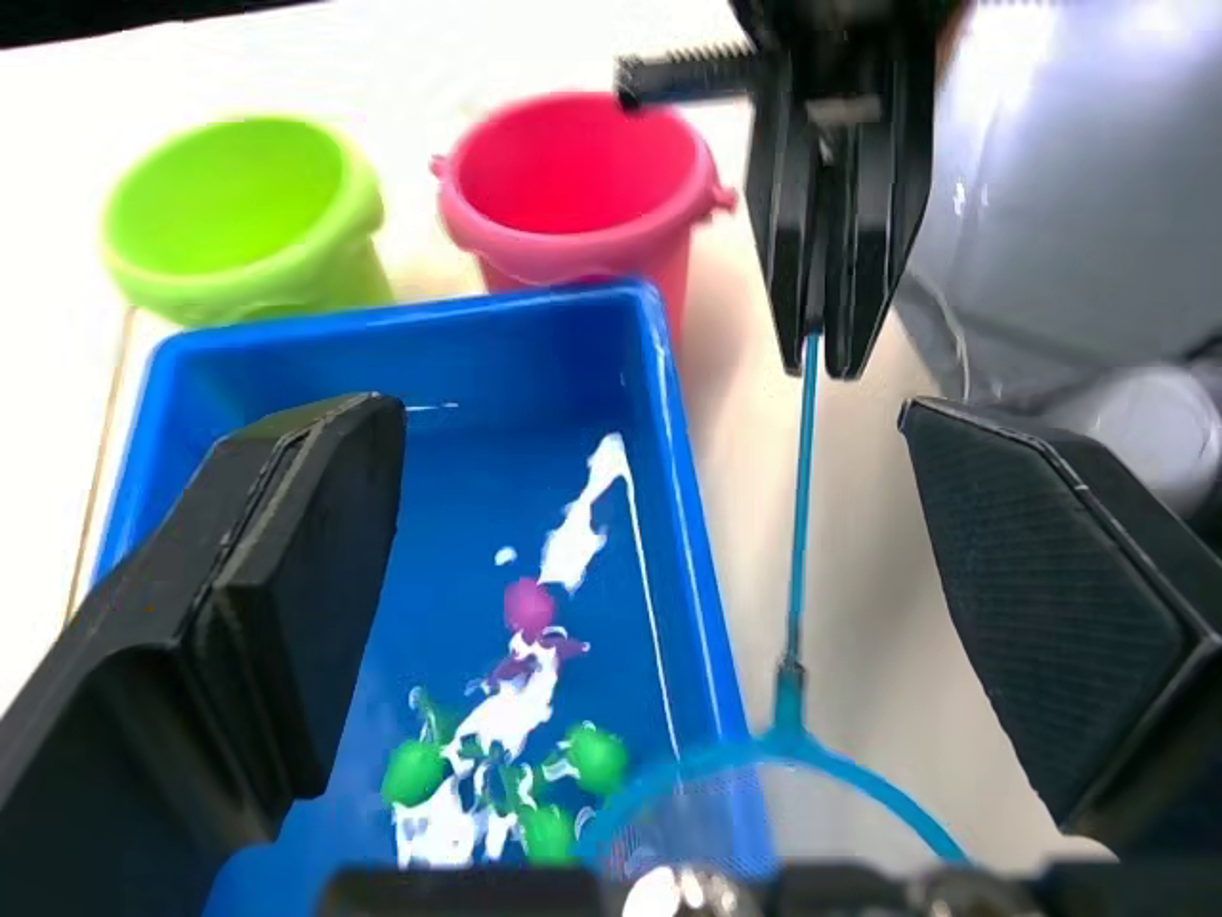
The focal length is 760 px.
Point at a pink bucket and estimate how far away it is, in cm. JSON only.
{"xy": [583, 193], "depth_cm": 34.0}
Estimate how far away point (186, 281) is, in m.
0.273
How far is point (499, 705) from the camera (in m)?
0.264
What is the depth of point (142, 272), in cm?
27.7
